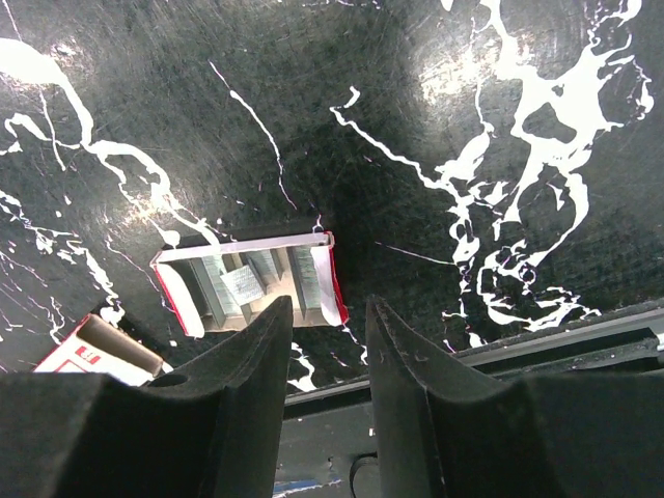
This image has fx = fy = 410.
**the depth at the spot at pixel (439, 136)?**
13.1 centimetres

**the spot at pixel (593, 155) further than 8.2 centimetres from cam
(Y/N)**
Y

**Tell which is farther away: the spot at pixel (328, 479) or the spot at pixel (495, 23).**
the spot at pixel (328, 479)

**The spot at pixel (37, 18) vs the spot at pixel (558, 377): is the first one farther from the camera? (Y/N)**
Y

